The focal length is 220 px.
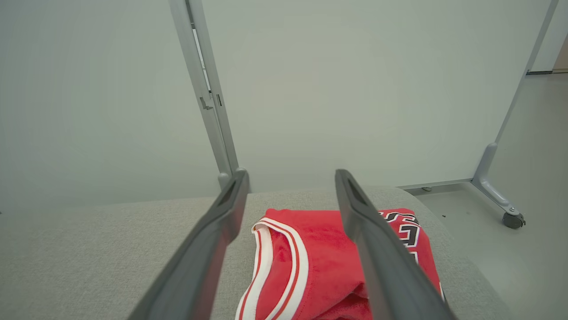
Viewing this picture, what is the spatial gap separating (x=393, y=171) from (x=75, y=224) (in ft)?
2.87

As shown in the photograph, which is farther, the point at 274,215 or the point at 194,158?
the point at 194,158

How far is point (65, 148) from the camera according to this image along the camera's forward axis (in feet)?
2.21

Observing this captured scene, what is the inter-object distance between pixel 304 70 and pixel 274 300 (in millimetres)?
549

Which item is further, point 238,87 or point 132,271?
point 238,87

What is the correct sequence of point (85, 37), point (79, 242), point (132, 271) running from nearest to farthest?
point (132, 271)
point (79, 242)
point (85, 37)

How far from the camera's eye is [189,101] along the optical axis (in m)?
0.62

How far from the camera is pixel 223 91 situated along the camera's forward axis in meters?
0.62

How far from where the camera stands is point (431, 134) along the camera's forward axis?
0.70 m

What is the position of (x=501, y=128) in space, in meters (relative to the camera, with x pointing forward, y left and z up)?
(0.695, -0.727, 0.100)

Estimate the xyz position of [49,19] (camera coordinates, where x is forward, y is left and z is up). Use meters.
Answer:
(0.506, 0.588, 0.348)

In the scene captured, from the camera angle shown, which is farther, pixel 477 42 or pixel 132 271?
pixel 477 42

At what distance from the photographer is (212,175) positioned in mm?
744

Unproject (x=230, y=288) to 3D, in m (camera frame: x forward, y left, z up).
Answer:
(0.275, 0.067, -0.165)

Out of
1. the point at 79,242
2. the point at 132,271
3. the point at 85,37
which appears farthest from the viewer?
the point at 85,37

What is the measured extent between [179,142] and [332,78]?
1.633 feet

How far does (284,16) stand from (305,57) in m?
0.11

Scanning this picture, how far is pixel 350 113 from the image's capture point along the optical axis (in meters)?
0.66

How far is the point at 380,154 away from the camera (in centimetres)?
73.2

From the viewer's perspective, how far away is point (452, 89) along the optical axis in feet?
2.08

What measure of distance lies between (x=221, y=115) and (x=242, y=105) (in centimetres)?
7.3

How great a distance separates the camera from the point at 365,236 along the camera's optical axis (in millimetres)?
77

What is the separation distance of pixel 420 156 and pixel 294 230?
66.1cm
